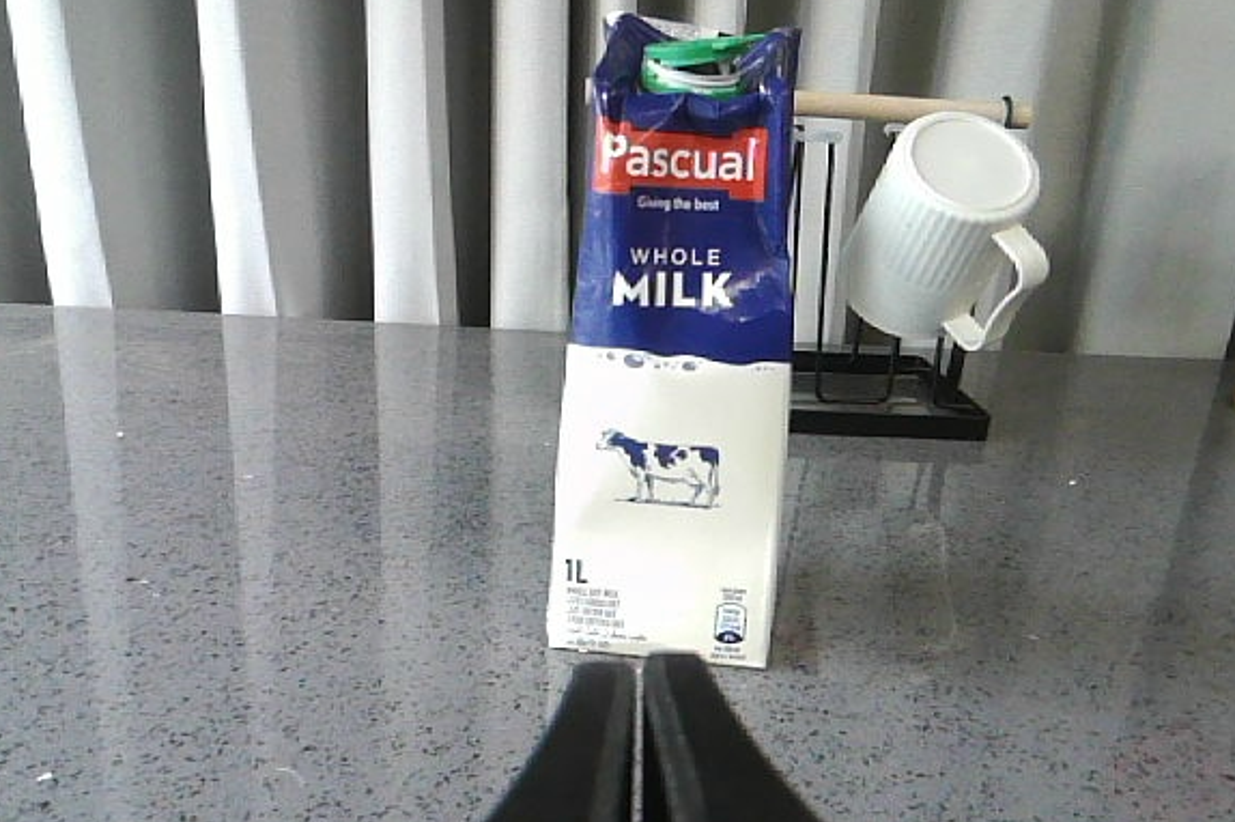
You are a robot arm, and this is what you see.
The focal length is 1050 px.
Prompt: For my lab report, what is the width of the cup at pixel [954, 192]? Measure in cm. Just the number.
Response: 10

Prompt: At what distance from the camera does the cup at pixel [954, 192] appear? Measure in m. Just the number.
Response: 0.53

